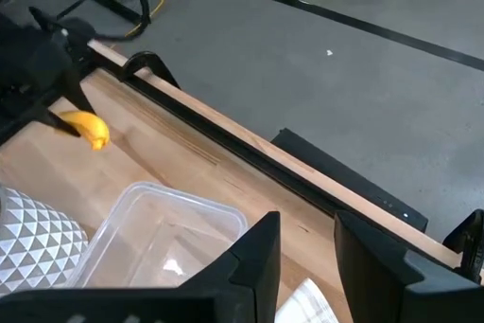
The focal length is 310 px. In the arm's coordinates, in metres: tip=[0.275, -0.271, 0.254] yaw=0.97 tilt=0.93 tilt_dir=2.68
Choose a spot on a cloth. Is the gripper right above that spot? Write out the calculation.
Cloth: at (306, 322)
Going straight down, the gripper lands at: (333, 313)
Error right in the picture ≈ -0.027 m
Error up in the picture ≈ -0.009 m
Picture right, in the arm's axes = (cos(yaw), sin(yaw)) = (cos(0.97), sin(0.97)) = (0.565, 0.825)
Picture up, in the arm's axes = (-sin(yaw), cos(yaw)) = (-0.825, 0.565)
Move = error right × picture right + error up × picture up = -0.027 × (0.565, 0.825) + (-0.009) × (-0.825, 0.565) = (-0.008, -0.027) m
New position = tip + move = (0.275, -0.271) + (-0.008, -0.027) = (0.267, -0.298) m
Distance to move = √((-0.008)² + (-0.027)²) = 0.028 m
Lined up (within 0.02 m)? 0.028 ≥ 0.02, so no
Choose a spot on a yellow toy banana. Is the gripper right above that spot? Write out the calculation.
Yellow toy banana: at (88, 123)
Going straight down, the gripper lands at: (333, 313)
Error right in the picture ≈ -0.280 m
Error up in the picture ≈ 0.205 m
Picture right, in the arm's axes = (cos(yaw), sin(yaw)) = (cos(0.97), sin(0.97)) = (0.565, 0.825)
Picture up, in the arm's axes = (-sin(yaw), cos(yaw)) = (-0.825, 0.565)
Move = error right × picture right + error up × picture up = -0.280 × (0.565, 0.825) + 0.205 × (-0.825, 0.565) = (-0.327, -0.115) m
New position = tip + move = (0.275, -0.271) + (-0.327, -0.115) = (-0.052, -0.386) m
Distance to move = √((-0.327)² + (-0.115)²) = 0.347 m
Lined up (within 0.02 m)? 0.347 ≥ 0.02, so no
